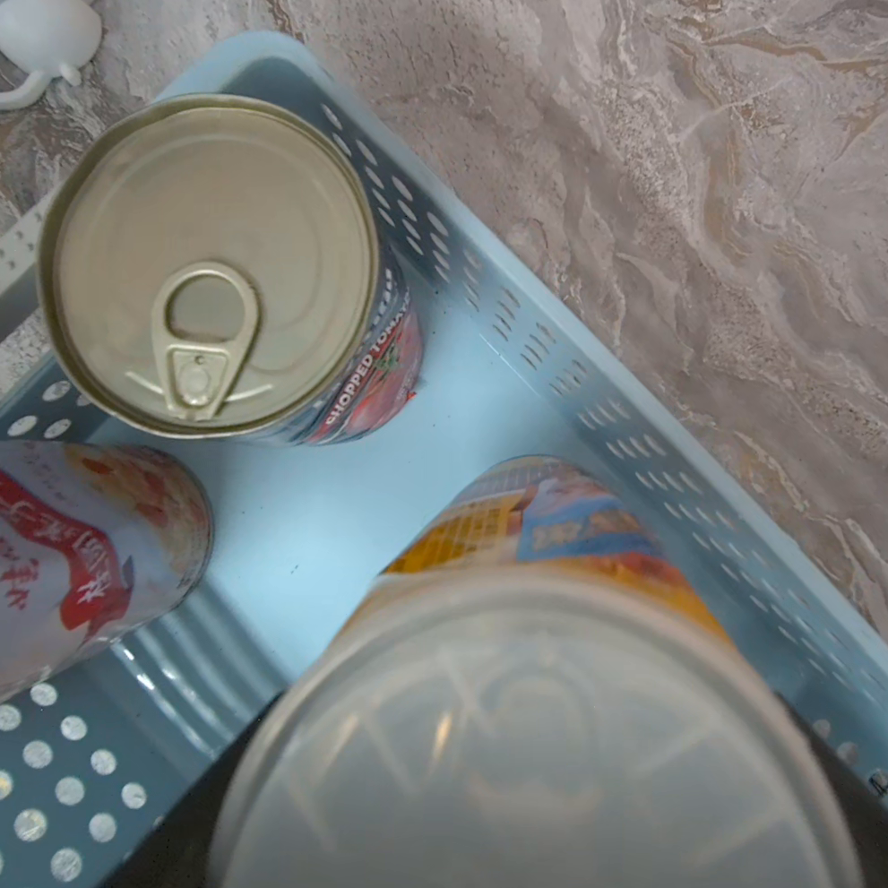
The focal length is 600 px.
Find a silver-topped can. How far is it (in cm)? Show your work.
Position in the image: (228, 314)
Opposite edges: (229, 96), (229, 435)
Size in pixels = 435 − 96 = 339 px
Actual size ≈ 7.4 cm
Depth = focal length × actual size ÷ size in pixels = 600 × 7.4 ÷ 339 = 13.1 cm
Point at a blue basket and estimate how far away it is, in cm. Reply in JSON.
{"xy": [527, 389], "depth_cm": 24.7}
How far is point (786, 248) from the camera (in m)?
0.265
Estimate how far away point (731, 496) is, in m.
0.168
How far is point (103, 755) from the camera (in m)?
0.201
